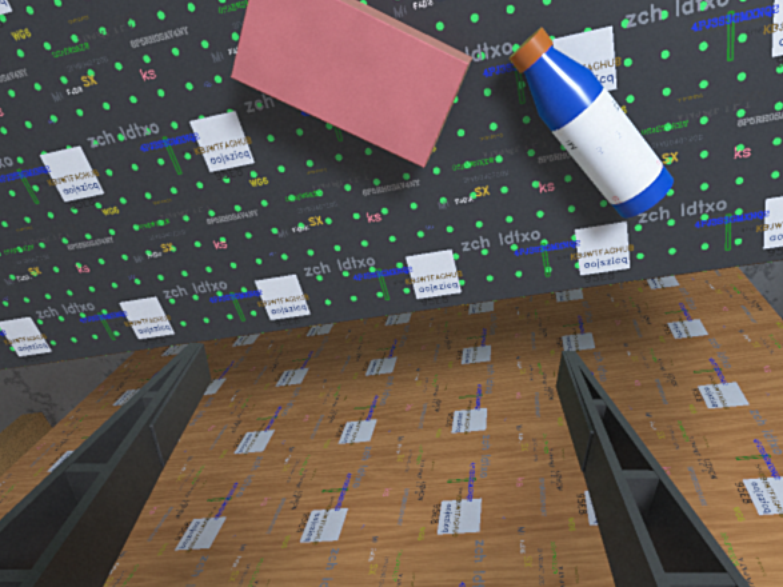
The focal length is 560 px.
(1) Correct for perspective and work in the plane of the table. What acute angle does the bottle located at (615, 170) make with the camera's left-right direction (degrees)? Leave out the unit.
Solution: 44
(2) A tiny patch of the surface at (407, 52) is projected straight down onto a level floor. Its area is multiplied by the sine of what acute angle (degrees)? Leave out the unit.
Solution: 90
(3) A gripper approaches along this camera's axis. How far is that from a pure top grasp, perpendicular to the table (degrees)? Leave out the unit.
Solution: 30
